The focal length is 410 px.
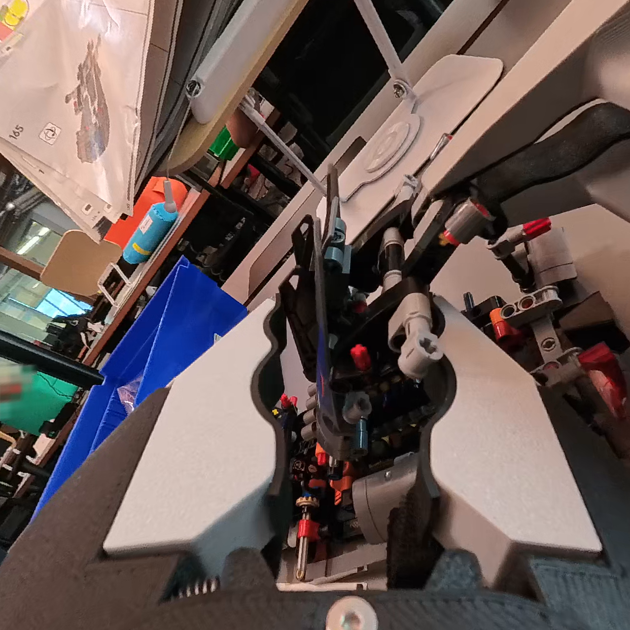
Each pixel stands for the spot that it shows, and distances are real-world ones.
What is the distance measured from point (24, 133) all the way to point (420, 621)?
0.462 m

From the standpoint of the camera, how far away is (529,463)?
68 mm

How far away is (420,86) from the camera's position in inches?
18.48

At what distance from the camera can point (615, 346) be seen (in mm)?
135

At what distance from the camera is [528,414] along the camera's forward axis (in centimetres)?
7.9

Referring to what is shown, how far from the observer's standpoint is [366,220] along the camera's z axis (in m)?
0.400

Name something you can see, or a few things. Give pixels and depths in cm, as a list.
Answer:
- lego model [343,381]: 13.2 cm

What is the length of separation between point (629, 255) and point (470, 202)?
0.121 metres

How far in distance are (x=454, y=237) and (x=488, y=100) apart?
3.1 centimetres

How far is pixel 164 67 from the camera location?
310 mm

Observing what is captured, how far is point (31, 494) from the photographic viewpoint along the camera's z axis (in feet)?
8.033

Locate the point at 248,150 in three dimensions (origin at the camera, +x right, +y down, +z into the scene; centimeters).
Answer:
(-23.6, -62.1, 165.7)

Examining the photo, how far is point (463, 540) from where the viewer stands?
0.206 ft

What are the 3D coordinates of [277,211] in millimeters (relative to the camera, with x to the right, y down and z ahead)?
(-264, -800, 3358)

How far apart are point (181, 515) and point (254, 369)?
0.126ft
